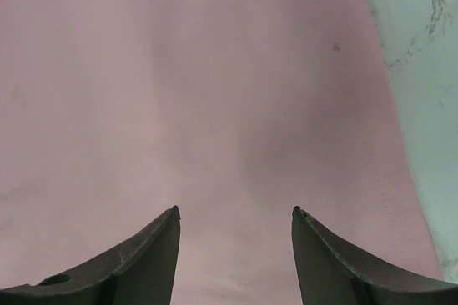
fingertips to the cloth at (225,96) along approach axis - 0.07 metres
